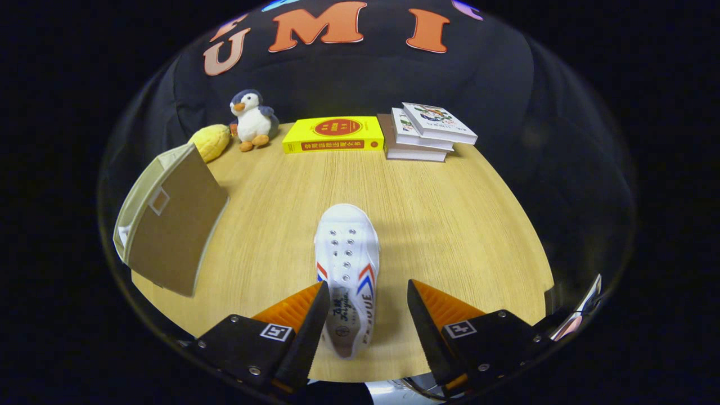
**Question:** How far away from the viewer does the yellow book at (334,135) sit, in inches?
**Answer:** It's 16.6 in away.

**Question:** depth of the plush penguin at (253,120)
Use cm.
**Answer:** The plush penguin at (253,120) sits about 39.5 cm away.

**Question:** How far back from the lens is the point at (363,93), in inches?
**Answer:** Looks like 21.5 in.

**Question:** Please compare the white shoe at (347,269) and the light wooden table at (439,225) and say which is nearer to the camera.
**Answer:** The white shoe is closer.

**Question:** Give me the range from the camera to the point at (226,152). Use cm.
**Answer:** The camera is 45.3 cm from the point at (226,152).

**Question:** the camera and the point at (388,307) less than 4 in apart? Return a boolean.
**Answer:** false

